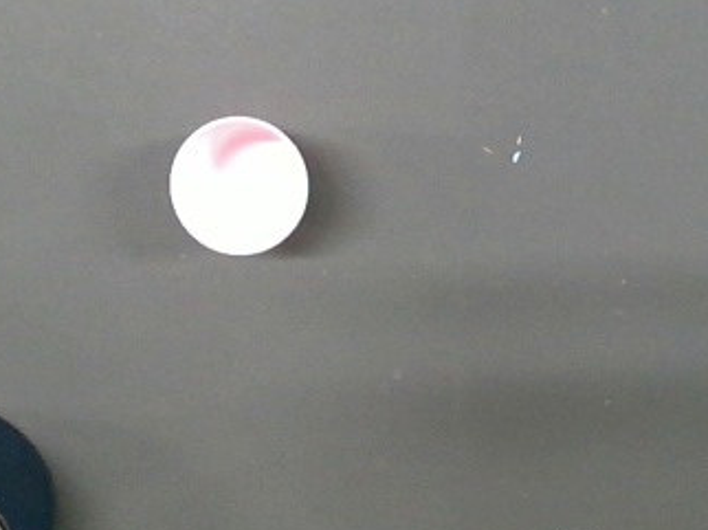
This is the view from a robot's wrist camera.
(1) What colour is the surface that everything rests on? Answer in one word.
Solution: Grey
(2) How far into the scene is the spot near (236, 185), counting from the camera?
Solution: 51.7 centimeters.
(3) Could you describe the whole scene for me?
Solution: A round white object with a pink patch near its top edge sits on a plain grey surface. Part of a dark blue rounded object shows in the lower left corner, and a few tiny bright specks are scattered about.
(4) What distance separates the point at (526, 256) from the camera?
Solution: 56.5 centimeters.
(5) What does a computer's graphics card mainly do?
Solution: It processes and produces the images shown on the screen.
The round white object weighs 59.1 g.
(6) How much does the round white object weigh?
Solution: 59.1 g
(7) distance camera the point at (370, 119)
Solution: 54.4 centimeters.
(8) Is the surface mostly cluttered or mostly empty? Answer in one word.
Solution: Empty
